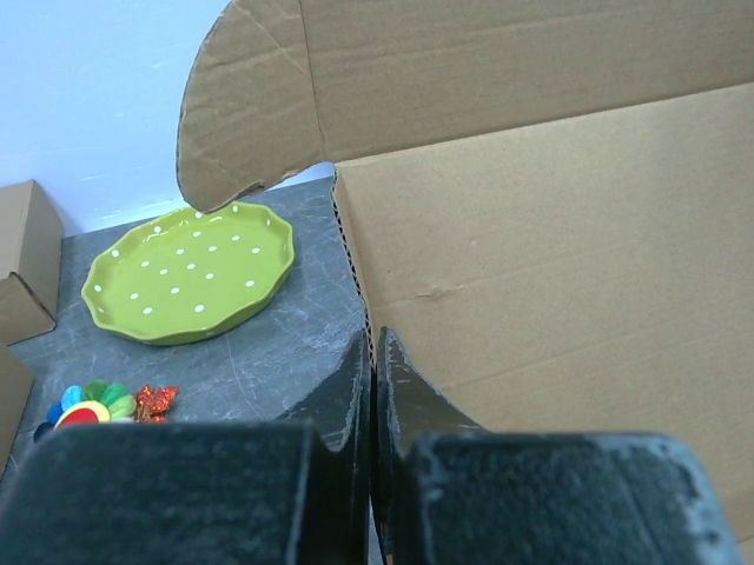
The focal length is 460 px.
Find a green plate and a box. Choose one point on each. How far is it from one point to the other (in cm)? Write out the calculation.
Green plate: at (190, 273), depth ≈ 44.2 cm
Box: at (30, 223), depth ≈ 44.5 cm
Difference across the image ≈ 16.7 cm
Depth difference = 44.5 − 44.2 = 0.3 cm
Straight-line distance = √(difference across the image² + depth difference²) = √(16.7² + 0.3²) = 16.7 cm
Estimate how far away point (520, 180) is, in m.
0.19
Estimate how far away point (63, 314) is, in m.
0.43
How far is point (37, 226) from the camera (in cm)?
45.9
